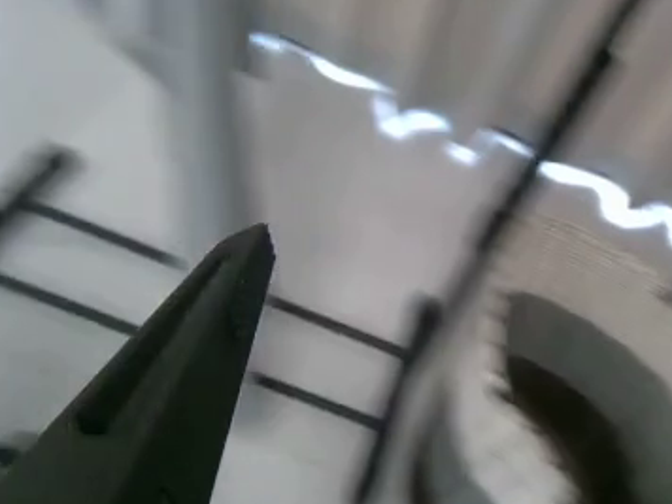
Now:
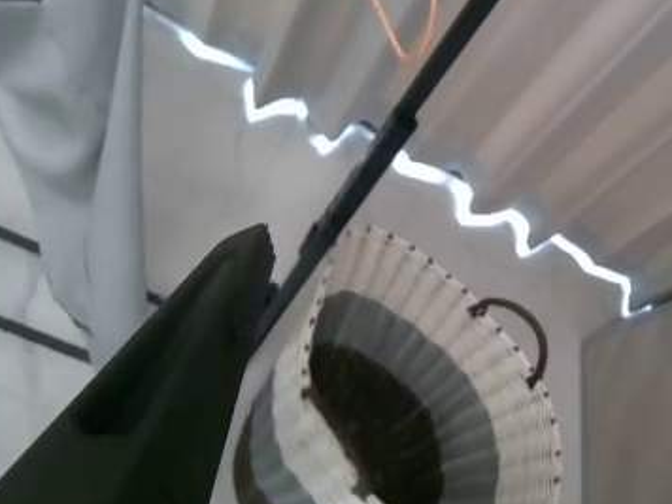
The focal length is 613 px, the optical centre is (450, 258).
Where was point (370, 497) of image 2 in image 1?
out of view
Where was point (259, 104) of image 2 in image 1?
[398, 121]
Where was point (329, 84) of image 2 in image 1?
[467, 91]
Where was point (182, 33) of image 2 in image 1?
[317, 60]
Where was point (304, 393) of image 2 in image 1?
[501, 397]
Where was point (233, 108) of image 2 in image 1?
[371, 128]
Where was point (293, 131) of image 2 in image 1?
[434, 145]
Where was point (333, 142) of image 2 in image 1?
[474, 153]
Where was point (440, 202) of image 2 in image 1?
[588, 205]
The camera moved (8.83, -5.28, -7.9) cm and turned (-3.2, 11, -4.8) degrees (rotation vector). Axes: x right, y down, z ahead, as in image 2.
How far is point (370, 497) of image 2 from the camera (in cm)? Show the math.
Same point in image 1: out of view, so can't triangulate
Estimated depth ≈ 70.0 cm
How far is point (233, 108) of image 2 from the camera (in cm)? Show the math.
Same point in image 1: (371, 128)
Lens distortion: small
Without the rotation = (371, 128) rotated by (3.2, -11, 4.8) degrees = (258, 74)
Disparity in y = 74 - 108 = -34 px
Pixels from centre = 74 - 258 = -184 px
Depth = (focal length × move down - pixels from centre × move ahead) / disparity = (613 × (-5.28) - (-184) × (-7.9)) / (-34) = (-3236.64 - 1453.6) / (-34) = -4690.24 / (-34) = 137.9 cm
